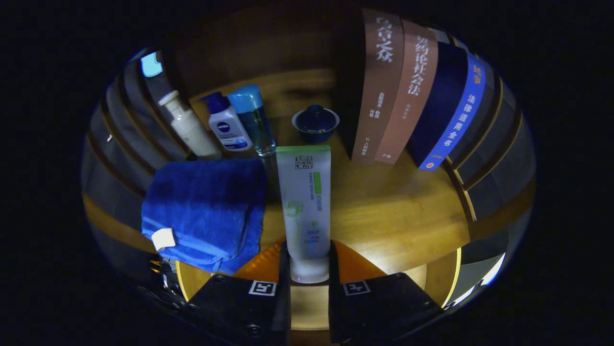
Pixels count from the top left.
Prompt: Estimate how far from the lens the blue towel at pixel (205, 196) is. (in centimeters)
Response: Around 15.4 centimeters.

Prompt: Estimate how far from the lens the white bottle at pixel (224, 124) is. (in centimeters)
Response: Around 20.9 centimeters.

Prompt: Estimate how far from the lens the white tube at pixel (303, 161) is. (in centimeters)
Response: Around 10.0 centimeters.

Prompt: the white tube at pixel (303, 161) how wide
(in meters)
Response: Around 0.032 meters.

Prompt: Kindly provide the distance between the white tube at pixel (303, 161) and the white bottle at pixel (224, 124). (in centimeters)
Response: Around 19.3 centimeters.

